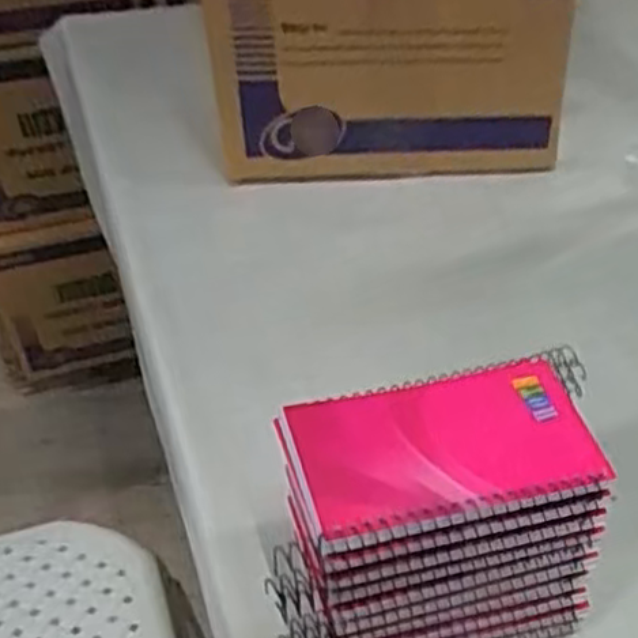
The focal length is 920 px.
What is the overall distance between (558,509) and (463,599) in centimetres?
6.6

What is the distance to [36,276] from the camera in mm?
1766

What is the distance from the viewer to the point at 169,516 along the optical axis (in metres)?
1.598

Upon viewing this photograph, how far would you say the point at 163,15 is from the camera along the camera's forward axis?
110.4 cm

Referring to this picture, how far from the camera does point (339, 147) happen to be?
31.16 inches

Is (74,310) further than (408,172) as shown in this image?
Yes

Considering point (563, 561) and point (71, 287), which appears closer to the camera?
point (563, 561)

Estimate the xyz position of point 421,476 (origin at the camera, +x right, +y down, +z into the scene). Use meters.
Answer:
(0.043, 0.066, 0.381)

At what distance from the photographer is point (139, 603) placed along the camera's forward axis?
0.804 metres

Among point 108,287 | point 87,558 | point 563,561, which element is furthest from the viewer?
point 108,287

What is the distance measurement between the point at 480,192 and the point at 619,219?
0.400ft

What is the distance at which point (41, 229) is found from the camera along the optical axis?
1695 mm

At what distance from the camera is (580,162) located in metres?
0.853

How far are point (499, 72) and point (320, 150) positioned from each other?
16.1 centimetres

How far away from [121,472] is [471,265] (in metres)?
1.104

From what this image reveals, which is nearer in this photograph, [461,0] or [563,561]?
[563,561]

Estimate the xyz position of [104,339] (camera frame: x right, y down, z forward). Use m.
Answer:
(-0.391, 0.046, 1.792)

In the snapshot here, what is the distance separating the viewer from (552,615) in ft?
1.424

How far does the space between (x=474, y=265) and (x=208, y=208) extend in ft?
0.715

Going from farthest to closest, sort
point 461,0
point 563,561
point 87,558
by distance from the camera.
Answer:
point 87,558 > point 461,0 > point 563,561

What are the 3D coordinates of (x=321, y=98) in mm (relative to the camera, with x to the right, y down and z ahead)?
(5, -172, 774)

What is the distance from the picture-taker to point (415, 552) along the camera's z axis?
377 millimetres

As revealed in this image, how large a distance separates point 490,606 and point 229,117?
533 millimetres
